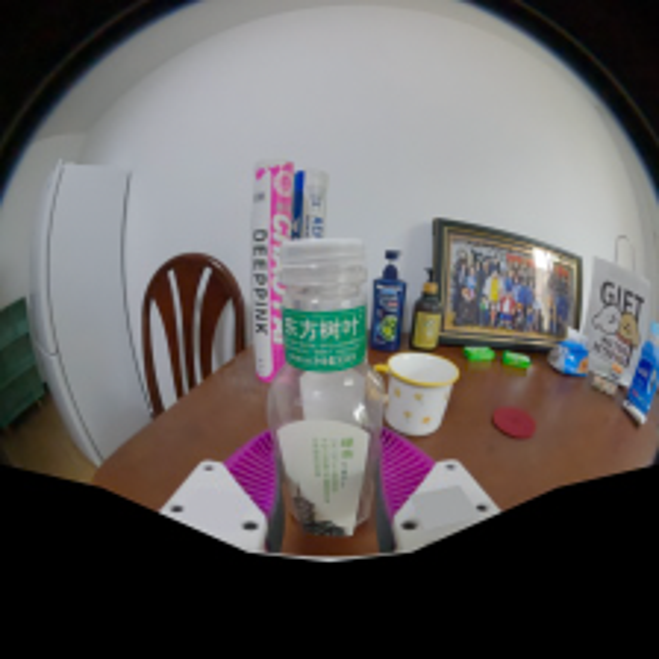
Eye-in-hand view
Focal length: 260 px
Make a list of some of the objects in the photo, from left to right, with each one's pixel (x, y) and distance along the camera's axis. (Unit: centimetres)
- brown wooden chair: [183, 269]; 67.2 cm
- blue toothpaste tube: [310, 189]; 42.5 cm
- blue pump bottle: [389, 292]; 56.1 cm
- white mug: [419, 383]; 28.6 cm
- amber pump bottle: [428, 310]; 57.0 cm
- green small box: [475, 354]; 55.7 cm
- framed group photo: [501, 289]; 61.2 cm
- green small box: [510, 357]; 52.9 cm
- red round coaster: [513, 422]; 31.6 cm

